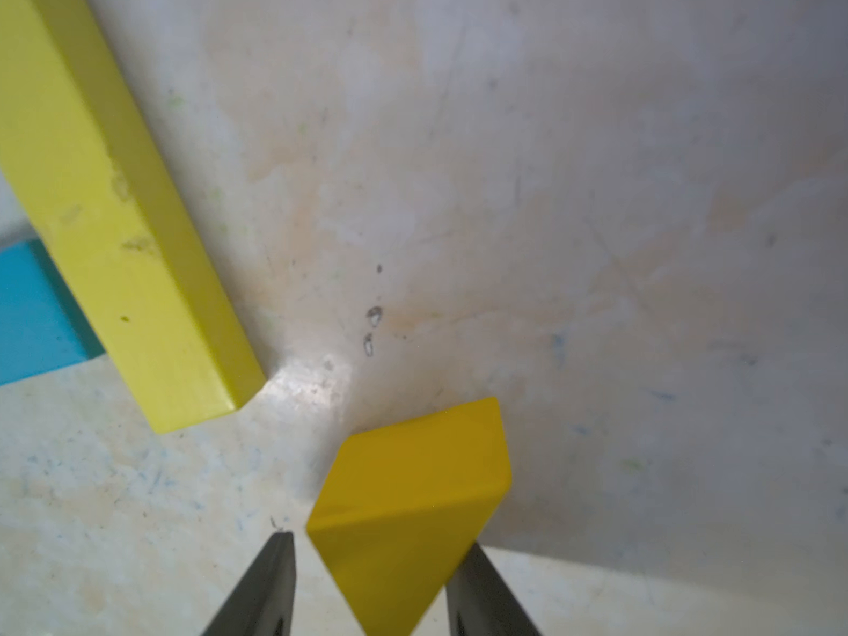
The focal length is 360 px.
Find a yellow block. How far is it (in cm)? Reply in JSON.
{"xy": [20, 49], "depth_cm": 6.5}
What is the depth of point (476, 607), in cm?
6.7
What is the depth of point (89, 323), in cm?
9.0
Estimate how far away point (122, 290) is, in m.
0.077
